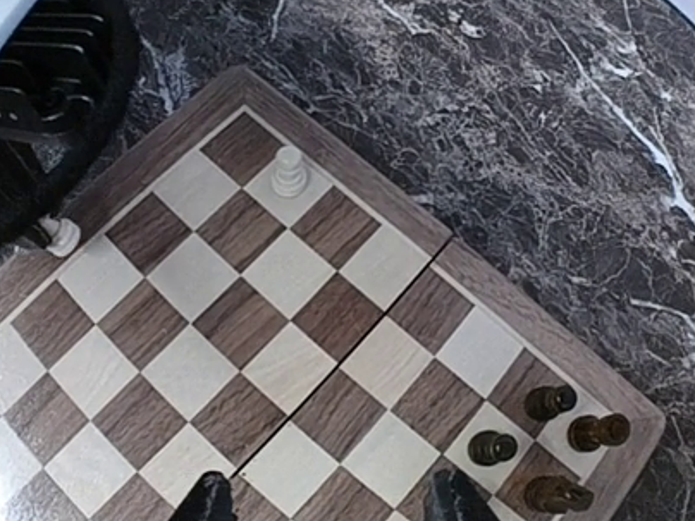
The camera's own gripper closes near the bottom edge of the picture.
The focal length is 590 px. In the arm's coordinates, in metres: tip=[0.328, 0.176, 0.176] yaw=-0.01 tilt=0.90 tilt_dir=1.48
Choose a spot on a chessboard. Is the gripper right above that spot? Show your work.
Chessboard: at (308, 344)
Spot straight below the gripper: (299, 481)
Gap right in the picture ≈ 0.004 m
Gap up in the picture ≈ 0.057 m
Picture right, in the arm's axes = (cos(yaw), sin(yaw)) = (cos(-0.01), sin(-0.01)) = (1.000, -0.010)
Picture up, in the arm's axes = (-sin(yaw), cos(yaw)) = (0.010, 1.000)
Move = gap right × picture right + gap up × picture up = 0.004 × (1.000, -0.010) + 0.057 × (0.010, 1.000) = (0.005, 0.057) m
Goal = tip + move = (0.328, 0.176) + (0.005, 0.057) = (0.333, 0.233) m
Distance to move = √(0.005² + 0.057²) = 0.057 m
Lined up (within 0.02 m)? 0.057 ≥ 0.02, so no
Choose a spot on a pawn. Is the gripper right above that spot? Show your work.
Pawn: at (289, 172)
Spot straight below the gripper: (299, 481)
Gap right in the picture ≈ -0.005 m
Gap up in the picture ≈ 0.135 m
Picture right, in the arm's axes = (cos(yaw), sin(yaw)) = (cos(-0.01), sin(-0.01)) = (1.000, -0.010)
Picture up, in the arm's axes = (-sin(yaw), cos(yaw)) = (0.010, 1.000)
Move = gap right × picture right + gap up × picture up = -0.005 × (1.000, -0.010) + 0.135 × (0.010, 1.000) = (-0.004, 0.135) m
Goal = tip + move = (0.328, 0.176) + (-0.004, 0.135) = (0.324, 0.311) m
Distance to move = √((-0.004)² + 0.135²) = 0.135 m
Lined up (within 0.02 m)? 0.135 ≥ 0.02, so no
